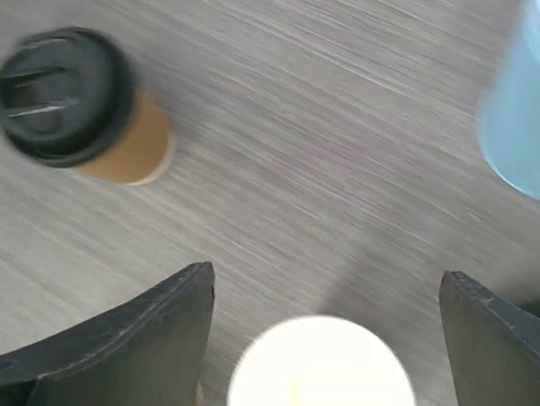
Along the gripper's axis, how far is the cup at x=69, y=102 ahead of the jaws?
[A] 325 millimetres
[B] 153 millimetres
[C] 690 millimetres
[B] 153 millimetres
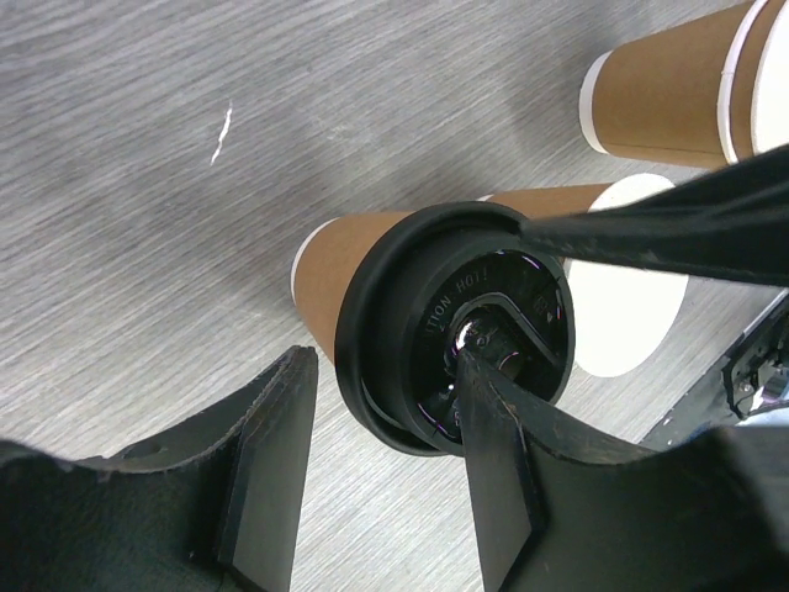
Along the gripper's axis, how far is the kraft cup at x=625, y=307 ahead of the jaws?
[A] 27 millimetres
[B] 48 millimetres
[B] 48 millimetres
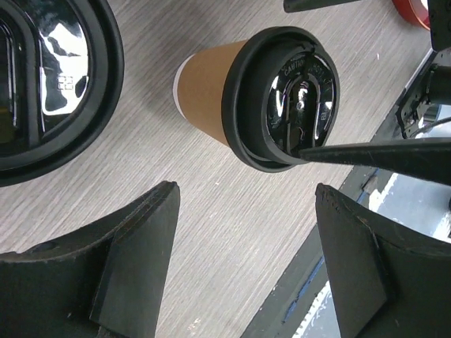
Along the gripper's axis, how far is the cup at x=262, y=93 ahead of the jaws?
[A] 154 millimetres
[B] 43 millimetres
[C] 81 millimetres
[B] 43 millimetres
